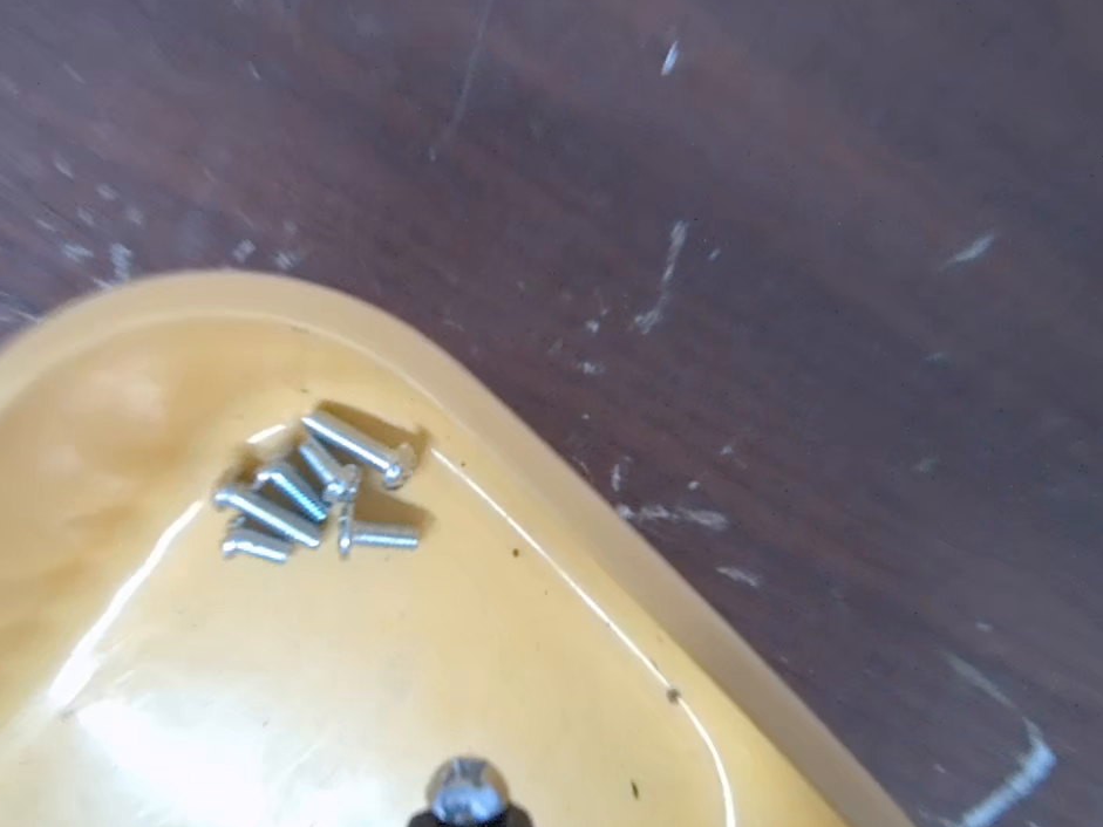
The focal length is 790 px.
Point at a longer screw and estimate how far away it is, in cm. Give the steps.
Pixel: (243, 501)
Endpoints: (217, 490), (321, 541)
Size in the image = sqrt((321 - 217)^2 + (541 - 490)^2) = 116 px
Real size ≈ 2.4 cm
Depth = focal length * real size / size in the image = 790 * 2.4 / 116 = 16.3 cm
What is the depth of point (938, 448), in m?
0.152
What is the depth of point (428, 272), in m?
0.161
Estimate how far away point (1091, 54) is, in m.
0.147
